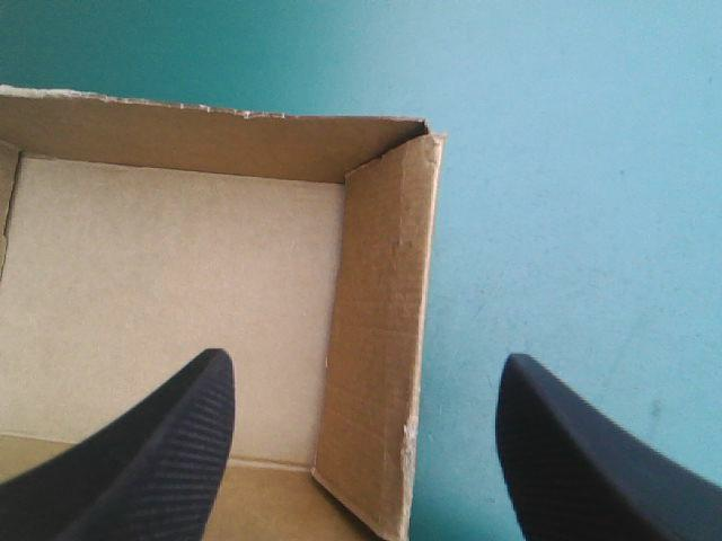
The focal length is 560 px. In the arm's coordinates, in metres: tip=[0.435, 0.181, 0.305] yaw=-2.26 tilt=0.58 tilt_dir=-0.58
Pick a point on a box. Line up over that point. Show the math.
Box: at (174, 231)
Where the gripper would land: (383, 374)
Error right in the image ≈ -0.121 m
Error up in the image ≈ 0.078 m
Image right, in the arm's axes = (cos(yaw), sin(yaw)) = (cos(-2.26), sin(-2.26)) = (-0.636, -0.772)
Image up, in the arm's axes = (-sin(yaw), cos(yaw)) = (0.772, -0.636)
Move = error right · image right + error up · image up = -0.121 · (-0.636, -0.772) + 0.078 · (0.772, -0.636) = (0.137, 0.044) m
Goal = tip + move = (0.435, 0.181) + (0.137, 0.044) = (0.572, 0.225) m
Distance to move = √(0.137² + 0.044²) = 0.144 m
Lined up already (within 0.02 m)? 0.144 ≥ 0.02, so no
